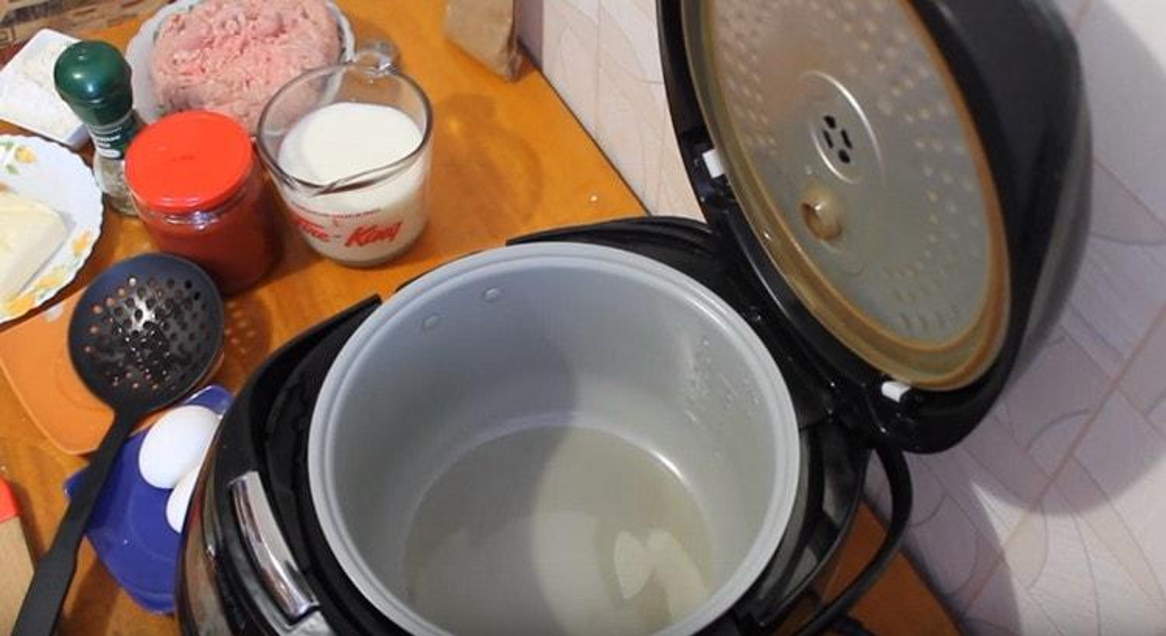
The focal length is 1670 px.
Operator: For the log: distance between the white egg seen at (x=176, y=445) and the green grinder cap seen at (x=94, y=83)?
Robot: 0.225 m
Operator: What's the spatial distance between the red jar lid seen at (x=188, y=162) and the glass measuring cup seen at (x=352, y=157)?
Robot: 0.107 m
Operator: What distance is pixel (x=1118, y=167) from the camera at?
Robot: 0.725 m
Operator: Depth to the green grinder cap seen at (x=94, y=83), please.
Robot: 0.991 m
Operator: Tell me the distance from the camera to the white egg seen at (x=176, y=445).
Robot: 0.946 m
Operator: I need to know: is pixel (x=1162, y=475) nearer the camera than the glass measuring cup seen at (x=352, y=157) is? Yes or no?
Robot: yes
Operator: Is pixel (x=910, y=352) located more distant from the camera compared to pixel (x=70, y=436)? Yes or no?
Robot: no
Operator: Tell me the distance from the camera to the glass jar seen at (x=204, y=196).
Robot: 0.977 m
